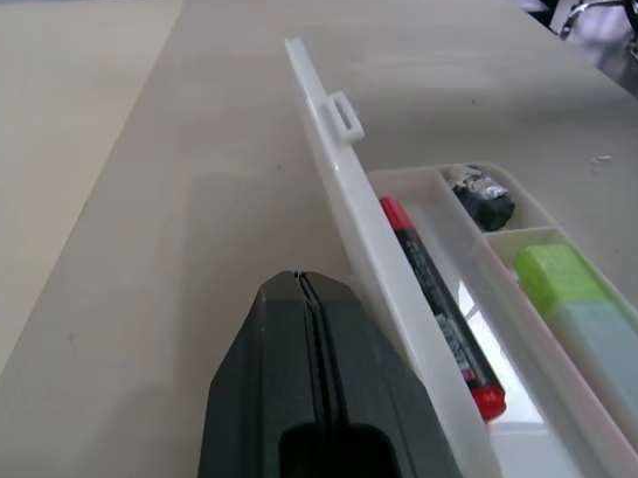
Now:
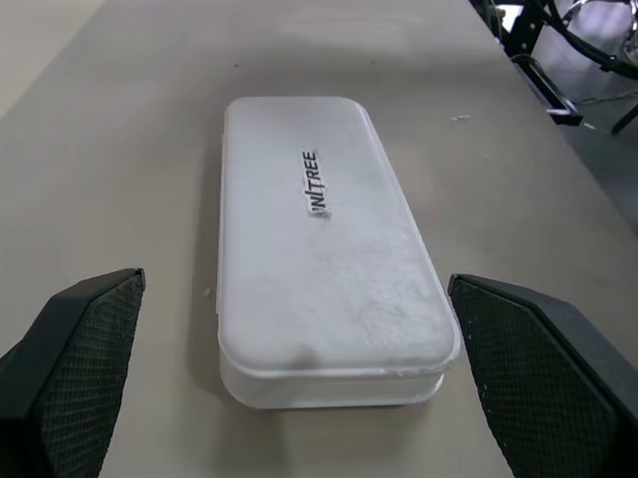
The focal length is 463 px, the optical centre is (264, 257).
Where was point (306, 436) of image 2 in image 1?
out of view
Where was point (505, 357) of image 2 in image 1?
on the gripper
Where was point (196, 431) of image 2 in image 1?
out of view
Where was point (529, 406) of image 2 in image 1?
on the gripper
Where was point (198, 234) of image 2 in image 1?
hidden
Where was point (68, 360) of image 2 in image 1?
on the gripper
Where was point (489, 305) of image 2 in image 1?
on the gripper
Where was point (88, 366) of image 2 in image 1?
on the gripper
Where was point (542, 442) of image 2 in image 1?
on the gripper
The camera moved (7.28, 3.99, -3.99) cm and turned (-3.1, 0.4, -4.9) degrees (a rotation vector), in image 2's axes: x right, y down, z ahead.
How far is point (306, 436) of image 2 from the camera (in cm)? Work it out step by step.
Match in image 1: out of view, so can't triangulate
Depth by eye ~ 15.5 cm
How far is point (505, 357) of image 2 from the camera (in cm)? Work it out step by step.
Match in image 1: it moves with the camera, so can't triangulate
Depth by eye ~ 8.1 cm
